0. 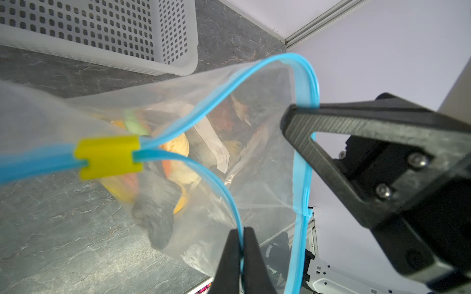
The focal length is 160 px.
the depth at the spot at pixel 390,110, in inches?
3.5 in
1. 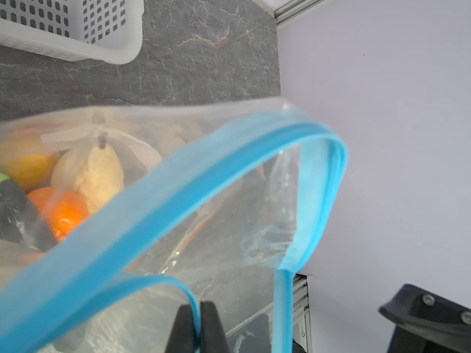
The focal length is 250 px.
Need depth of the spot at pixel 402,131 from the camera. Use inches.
25.2 in
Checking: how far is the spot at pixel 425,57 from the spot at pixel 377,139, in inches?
6.9 in
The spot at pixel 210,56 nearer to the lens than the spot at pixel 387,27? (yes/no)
yes
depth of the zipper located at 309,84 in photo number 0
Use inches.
3.4 in
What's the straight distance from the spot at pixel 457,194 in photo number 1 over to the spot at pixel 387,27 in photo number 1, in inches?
14.6 in
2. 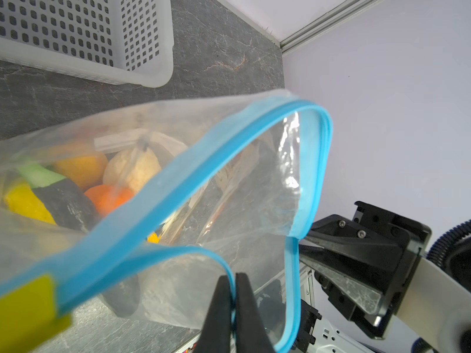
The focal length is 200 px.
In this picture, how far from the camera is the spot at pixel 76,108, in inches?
10.8 in
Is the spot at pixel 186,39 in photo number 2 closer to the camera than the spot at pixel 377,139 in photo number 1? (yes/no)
yes
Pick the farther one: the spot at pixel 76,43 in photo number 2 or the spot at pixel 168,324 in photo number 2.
the spot at pixel 168,324 in photo number 2
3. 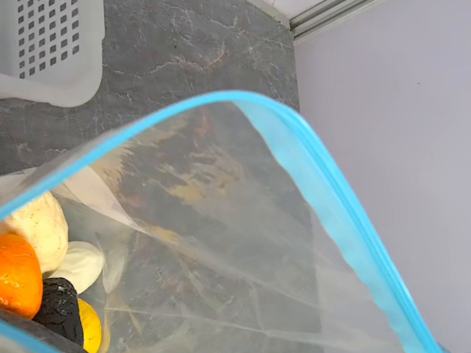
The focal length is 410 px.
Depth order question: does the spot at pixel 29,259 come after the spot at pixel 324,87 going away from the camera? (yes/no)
no
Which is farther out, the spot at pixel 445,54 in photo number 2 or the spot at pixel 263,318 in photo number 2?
the spot at pixel 445,54 in photo number 2
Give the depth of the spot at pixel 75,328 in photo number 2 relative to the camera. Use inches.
10.2 in
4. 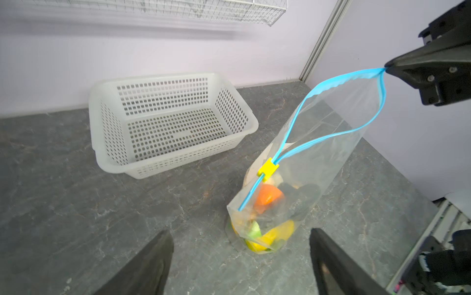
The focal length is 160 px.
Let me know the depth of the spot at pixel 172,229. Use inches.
13.4 in
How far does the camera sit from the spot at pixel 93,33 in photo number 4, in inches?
16.0 in
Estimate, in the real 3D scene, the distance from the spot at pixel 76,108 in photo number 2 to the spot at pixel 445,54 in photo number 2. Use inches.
31.3 in
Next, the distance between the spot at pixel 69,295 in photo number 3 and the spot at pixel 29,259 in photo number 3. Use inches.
1.8 in
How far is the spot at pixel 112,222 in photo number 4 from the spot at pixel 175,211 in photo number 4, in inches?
4.5 in
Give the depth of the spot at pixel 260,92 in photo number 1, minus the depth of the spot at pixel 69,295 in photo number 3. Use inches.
14.9 in
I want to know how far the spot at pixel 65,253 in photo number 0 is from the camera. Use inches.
9.7 in
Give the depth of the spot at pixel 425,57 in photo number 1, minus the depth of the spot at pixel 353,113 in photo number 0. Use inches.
21.0 in
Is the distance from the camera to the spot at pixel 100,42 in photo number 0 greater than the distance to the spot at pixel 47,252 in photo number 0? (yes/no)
yes
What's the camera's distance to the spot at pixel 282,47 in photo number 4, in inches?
28.5 in
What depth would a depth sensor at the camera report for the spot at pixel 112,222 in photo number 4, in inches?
12.9 in
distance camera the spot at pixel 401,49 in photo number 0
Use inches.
20.3 in
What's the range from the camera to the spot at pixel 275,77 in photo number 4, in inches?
32.9 in
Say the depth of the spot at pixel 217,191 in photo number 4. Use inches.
16.2 in
